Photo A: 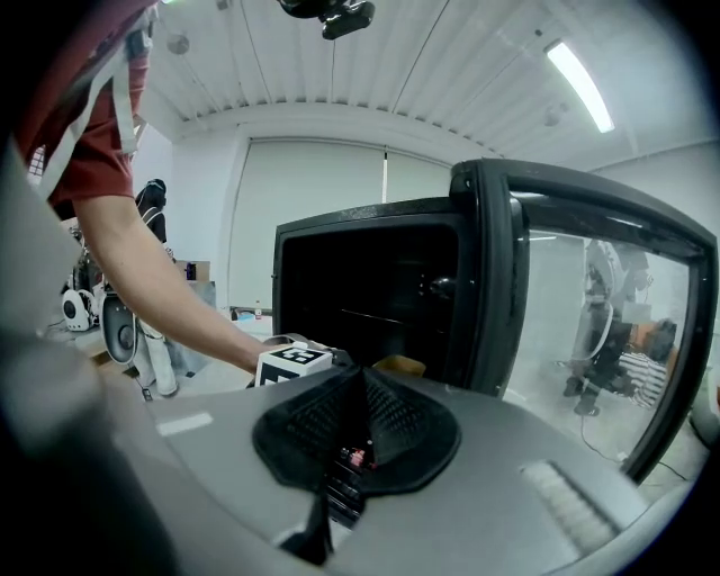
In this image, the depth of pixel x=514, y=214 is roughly 0.08 meters.
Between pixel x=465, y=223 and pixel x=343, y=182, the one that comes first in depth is pixel x=465, y=223.
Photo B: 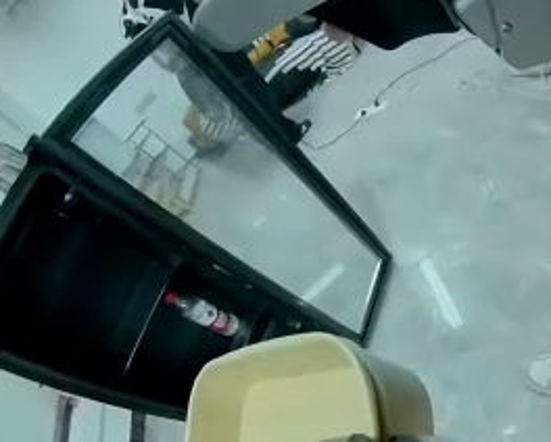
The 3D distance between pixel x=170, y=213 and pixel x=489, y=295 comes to 0.89 meters.
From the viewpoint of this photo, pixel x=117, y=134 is 0.61 meters away.
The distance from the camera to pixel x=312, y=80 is 2.80 meters.
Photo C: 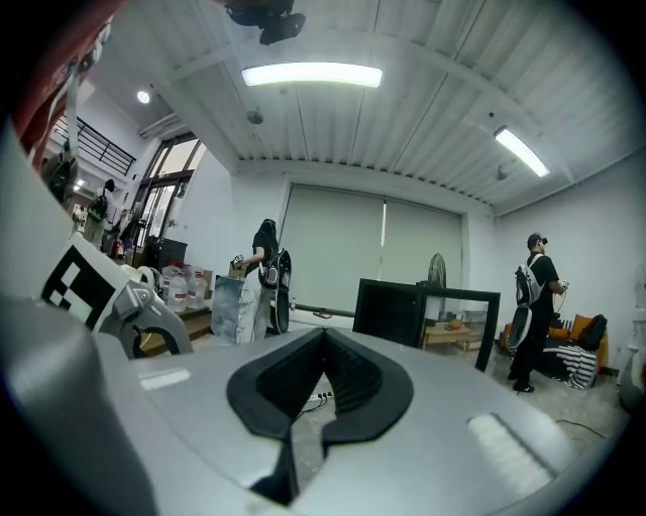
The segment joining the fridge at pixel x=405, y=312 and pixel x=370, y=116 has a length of 2.05 meters.
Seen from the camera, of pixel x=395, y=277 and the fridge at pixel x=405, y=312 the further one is pixel x=395, y=277.
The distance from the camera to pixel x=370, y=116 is 1.38 meters.
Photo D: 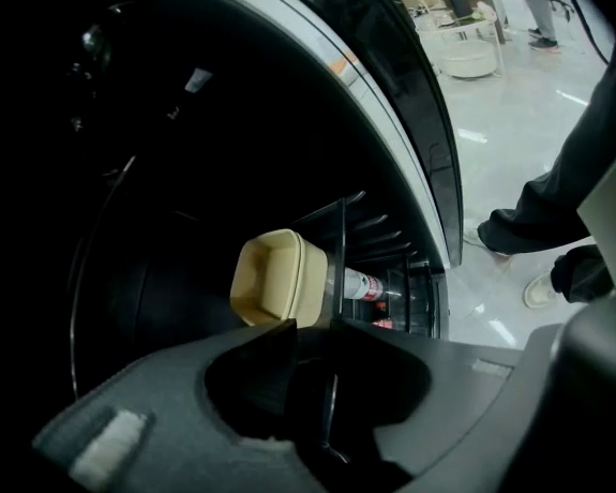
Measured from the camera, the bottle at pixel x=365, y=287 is 0.32 meters away.
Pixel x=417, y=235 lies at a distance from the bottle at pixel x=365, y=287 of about 0.14 meters.
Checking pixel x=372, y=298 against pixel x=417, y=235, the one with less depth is pixel x=417, y=235.
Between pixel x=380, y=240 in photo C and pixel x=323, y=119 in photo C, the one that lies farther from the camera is pixel x=380, y=240 in photo C.
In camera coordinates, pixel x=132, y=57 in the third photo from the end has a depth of 0.62 meters.
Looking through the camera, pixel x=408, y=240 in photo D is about 0.27 meters away.
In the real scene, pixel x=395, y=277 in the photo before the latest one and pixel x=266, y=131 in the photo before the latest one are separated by 3.04 meters, point to point.
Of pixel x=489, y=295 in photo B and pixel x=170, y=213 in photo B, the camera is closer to pixel x=170, y=213 in photo B.
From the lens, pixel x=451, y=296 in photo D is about 0.51 meters away.
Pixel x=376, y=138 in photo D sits 0.12 meters from the camera.
